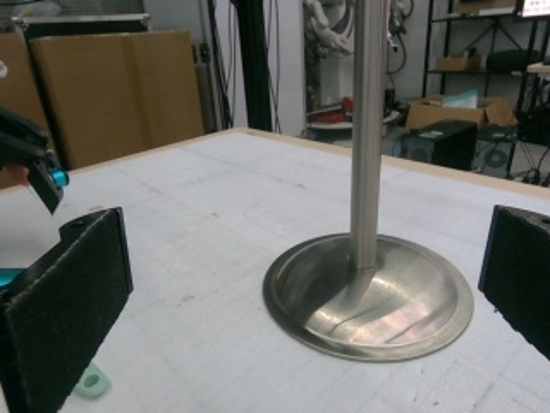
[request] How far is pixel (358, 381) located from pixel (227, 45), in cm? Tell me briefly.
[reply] About 175.5 cm.
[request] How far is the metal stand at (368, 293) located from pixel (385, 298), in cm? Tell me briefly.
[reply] About 1.2 cm.
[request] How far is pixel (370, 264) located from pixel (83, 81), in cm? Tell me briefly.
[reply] About 156.1 cm.
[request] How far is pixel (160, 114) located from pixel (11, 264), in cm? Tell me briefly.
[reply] About 151.5 cm.
